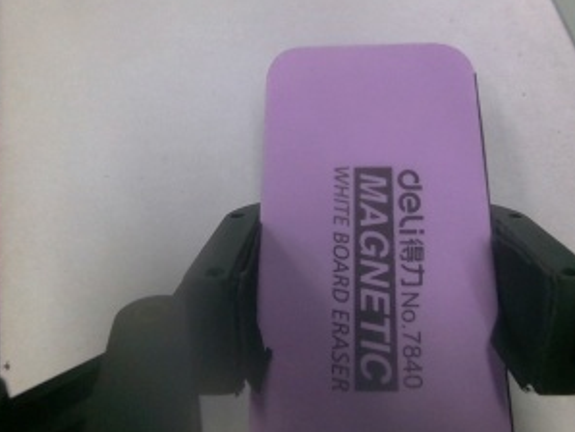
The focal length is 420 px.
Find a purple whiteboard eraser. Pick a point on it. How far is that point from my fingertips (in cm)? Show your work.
Where the fingertips would meet: pixel (366, 232), depth ≈ 11.2 cm
Purple whiteboard eraser: pixel (377, 299), depth ≈ 7.6 cm
Forward = object depth - fingertip depth = 7.6 - 11.2 = -3.6 cm
Right of the fingertips ≈ -0.1 cm
Down from the fingertips ≈ 1.0 cm
Distance = sqrt(forward^2 + right^2 + down^2) = sqrt((-3.6)^2 + (-0.1)^2 + 1.0^2) = 3.7 cm
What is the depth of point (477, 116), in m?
0.084
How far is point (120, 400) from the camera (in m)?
0.048
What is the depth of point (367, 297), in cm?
7.6
